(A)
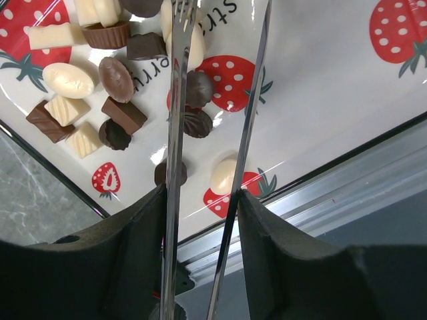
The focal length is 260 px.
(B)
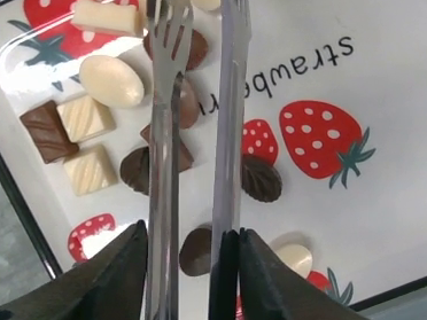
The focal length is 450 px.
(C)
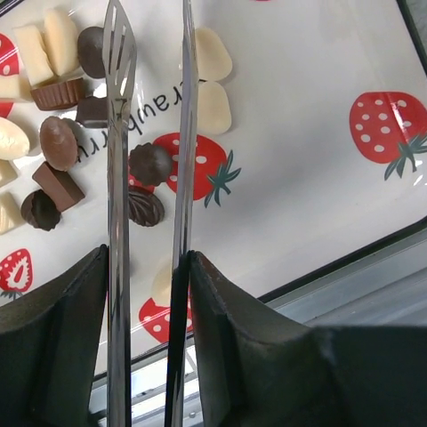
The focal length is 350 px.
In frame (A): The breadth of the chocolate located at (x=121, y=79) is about 2.4 centimeters.
